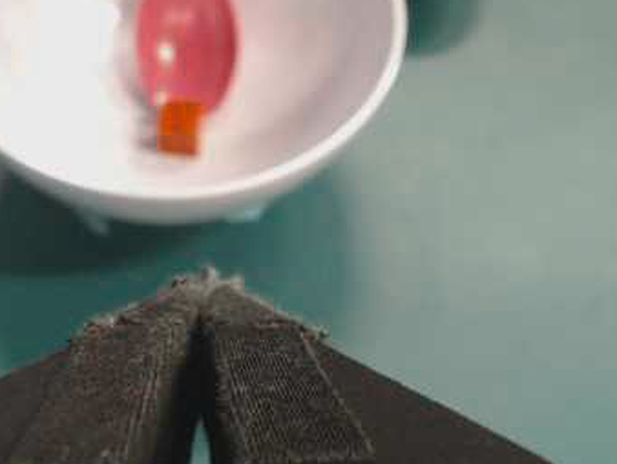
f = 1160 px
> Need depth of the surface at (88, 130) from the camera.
365 millimeters.
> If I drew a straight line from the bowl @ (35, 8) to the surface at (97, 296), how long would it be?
98 millimeters.
